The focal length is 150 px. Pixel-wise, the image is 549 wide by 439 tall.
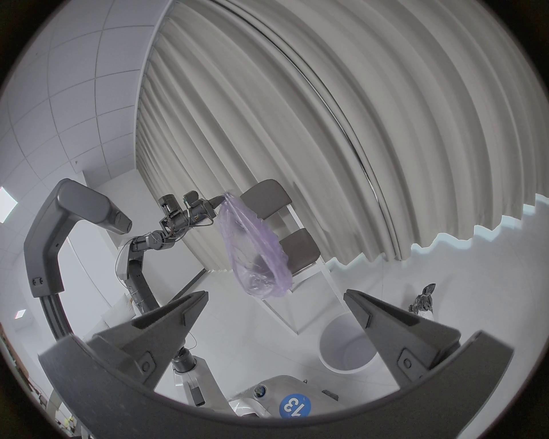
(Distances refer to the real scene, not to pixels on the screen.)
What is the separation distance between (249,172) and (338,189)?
2.152 feet

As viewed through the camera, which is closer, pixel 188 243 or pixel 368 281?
pixel 368 281

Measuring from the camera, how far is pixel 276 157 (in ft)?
3.044

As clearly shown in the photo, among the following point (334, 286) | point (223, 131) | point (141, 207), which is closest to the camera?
point (334, 286)

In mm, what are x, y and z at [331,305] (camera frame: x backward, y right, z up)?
(-772, 347, -505)

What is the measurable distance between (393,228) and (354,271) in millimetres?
403

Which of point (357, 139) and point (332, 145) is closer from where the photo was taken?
point (357, 139)

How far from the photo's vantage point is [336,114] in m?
0.516

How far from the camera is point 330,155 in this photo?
26.76 inches

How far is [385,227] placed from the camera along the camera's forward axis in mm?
665

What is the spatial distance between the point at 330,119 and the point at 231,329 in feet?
5.190

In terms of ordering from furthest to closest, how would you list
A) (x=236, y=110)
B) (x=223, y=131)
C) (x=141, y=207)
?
(x=141, y=207), (x=223, y=131), (x=236, y=110)

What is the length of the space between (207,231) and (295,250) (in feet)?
5.412

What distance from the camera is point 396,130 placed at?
1.472 feet

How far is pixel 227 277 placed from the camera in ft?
6.856

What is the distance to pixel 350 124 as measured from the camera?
0.510 m

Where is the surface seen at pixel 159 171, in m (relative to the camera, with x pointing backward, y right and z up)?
(-1.701, -1.593, 0.687)

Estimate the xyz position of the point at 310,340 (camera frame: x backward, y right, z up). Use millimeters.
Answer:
(-641, 198, -639)

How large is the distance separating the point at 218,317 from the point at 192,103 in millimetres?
1981

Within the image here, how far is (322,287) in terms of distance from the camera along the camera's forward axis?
36.92 inches

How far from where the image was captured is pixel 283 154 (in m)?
0.785

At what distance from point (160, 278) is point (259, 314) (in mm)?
2566

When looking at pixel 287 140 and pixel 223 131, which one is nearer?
pixel 287 140
